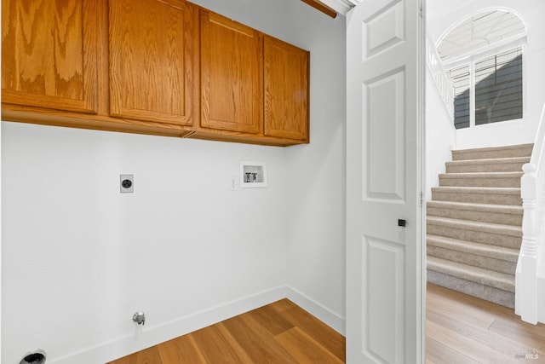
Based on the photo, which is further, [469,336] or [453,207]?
[453,207]

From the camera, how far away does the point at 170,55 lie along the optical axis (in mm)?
1649

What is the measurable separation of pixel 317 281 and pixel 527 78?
16.8 feet

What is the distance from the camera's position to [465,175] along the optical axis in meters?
3.93

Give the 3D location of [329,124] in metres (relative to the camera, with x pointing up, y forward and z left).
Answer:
(0.46, 2.15, -0.45)

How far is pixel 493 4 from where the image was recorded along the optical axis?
4625mm

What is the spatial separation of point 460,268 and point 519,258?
1.83 feet

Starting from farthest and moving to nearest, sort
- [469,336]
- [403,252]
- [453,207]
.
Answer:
1. [453,207]
2. [469,336]
3. [403,252]

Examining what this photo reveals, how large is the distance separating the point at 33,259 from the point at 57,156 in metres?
0.61

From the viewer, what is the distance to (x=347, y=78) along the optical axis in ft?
5.59

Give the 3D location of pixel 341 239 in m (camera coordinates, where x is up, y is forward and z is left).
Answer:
(-0.45, 2.07, -0.53)

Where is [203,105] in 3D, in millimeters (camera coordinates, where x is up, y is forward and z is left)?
(505, 1769, 452)

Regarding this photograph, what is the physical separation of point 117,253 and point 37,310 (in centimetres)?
49

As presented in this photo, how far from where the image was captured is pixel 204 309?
213 cm

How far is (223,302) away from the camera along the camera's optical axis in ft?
7.30

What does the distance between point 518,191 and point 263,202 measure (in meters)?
3.02

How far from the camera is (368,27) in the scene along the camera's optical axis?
1589 mm

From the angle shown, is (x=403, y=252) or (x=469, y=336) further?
(x=469, y=336)

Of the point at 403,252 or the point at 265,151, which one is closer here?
the point at 403,252

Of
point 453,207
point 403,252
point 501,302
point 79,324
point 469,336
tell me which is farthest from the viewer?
point 453,207

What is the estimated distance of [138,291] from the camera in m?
1.86

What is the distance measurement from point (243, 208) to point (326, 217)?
0.71 metres

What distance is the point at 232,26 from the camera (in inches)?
74.5
